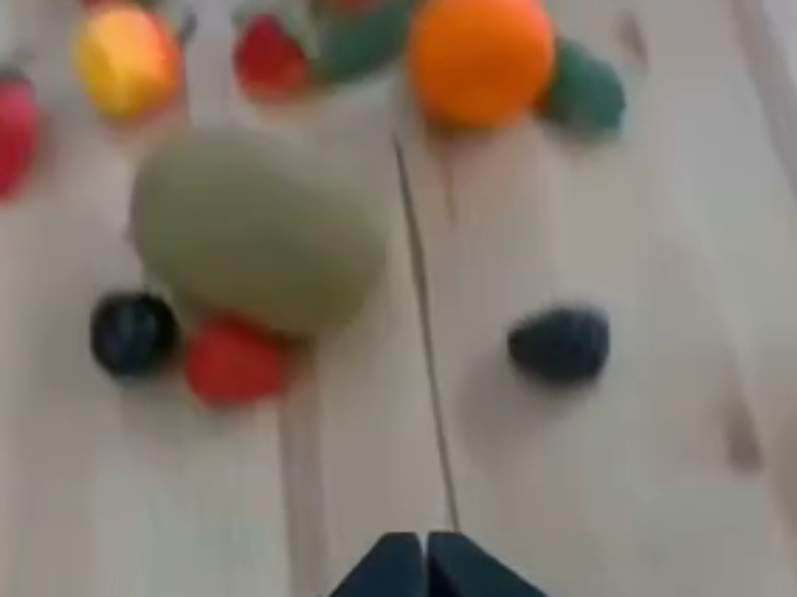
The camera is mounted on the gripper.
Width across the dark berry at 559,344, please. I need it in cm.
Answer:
2.7cm.
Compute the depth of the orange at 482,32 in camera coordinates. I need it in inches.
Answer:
10.2in.
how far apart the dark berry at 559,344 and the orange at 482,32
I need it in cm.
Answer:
9.3cm.
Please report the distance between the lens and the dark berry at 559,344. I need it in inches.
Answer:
9.7in.
